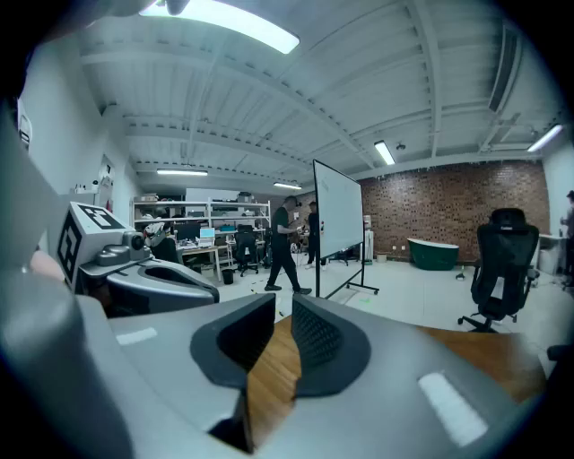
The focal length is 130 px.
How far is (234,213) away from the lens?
4739 mm

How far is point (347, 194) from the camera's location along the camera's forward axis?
5.335ft

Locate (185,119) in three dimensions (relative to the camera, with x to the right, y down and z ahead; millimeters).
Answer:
(-1605, -1716, 1488)

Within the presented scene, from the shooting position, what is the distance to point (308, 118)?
1.99 meters

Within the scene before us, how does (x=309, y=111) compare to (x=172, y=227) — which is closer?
(x=309, y=111)

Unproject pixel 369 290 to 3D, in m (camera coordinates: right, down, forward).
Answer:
(1.428, 1.077, 2.034)

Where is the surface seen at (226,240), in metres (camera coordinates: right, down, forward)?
(-1.773, 0.365, 3.772)

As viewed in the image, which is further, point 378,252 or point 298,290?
point 378,252

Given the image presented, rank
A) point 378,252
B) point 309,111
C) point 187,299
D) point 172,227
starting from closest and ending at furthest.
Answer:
point 187,299 → point 309,111 → point 172,227 → point 378,252

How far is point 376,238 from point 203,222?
518.8 cm

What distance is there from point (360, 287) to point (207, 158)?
4.56 m

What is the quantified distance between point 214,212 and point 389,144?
5.44 m

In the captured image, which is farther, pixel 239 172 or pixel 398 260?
pixel 239 172

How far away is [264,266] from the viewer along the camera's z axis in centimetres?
387.1

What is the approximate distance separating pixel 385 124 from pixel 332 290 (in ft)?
10.78

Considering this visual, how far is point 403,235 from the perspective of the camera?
10.370 ft

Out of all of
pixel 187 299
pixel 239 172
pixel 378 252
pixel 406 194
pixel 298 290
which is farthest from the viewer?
pixel 239 172

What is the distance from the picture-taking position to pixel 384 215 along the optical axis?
3.57 meters

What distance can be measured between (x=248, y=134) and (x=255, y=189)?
2819 millimetres

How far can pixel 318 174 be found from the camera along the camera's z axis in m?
1.21

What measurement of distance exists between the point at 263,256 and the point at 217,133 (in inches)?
131.87

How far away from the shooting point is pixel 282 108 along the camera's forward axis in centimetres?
171.2

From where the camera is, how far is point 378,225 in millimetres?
3724
